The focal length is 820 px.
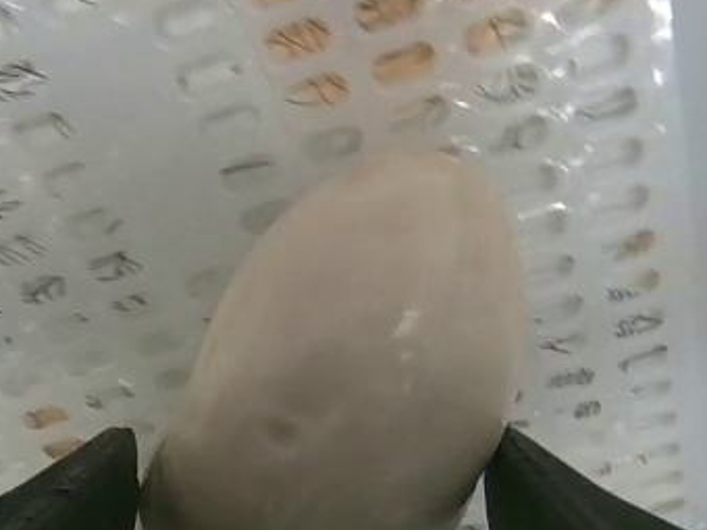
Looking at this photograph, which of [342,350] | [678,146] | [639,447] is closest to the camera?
[342,350]

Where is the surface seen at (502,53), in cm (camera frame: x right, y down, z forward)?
(2.5, -3.6, 14.3)

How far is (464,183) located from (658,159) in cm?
4.2

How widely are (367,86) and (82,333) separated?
0.248 feet

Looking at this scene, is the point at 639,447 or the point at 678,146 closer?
the point at 678,146

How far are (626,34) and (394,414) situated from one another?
0.247 feet

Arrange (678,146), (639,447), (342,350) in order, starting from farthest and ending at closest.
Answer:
(639,447) → (678,146) → (342,350)

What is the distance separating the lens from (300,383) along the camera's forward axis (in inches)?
4.86

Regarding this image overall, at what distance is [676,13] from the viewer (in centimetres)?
14.1

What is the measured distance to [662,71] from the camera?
14.6 centimetres

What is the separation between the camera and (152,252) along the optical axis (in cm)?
15.7

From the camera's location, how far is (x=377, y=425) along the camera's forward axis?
0.410 feet

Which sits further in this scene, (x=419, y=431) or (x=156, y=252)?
(x=156, y=252)

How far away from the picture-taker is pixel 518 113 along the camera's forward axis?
14.8 cm

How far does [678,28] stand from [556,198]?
0.04 meters

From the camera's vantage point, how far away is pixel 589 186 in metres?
0.16

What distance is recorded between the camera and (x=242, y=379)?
0.13 m

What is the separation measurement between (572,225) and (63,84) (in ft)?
0.32

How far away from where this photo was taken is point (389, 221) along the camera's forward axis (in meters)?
0.13

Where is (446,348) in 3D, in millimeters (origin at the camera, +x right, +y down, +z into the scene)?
(14, 13, 127)

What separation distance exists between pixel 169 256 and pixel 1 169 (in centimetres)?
3.4

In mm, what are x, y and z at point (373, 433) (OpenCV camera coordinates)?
(3, 26, 125)

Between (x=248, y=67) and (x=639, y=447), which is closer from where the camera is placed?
(x=248, y=67)
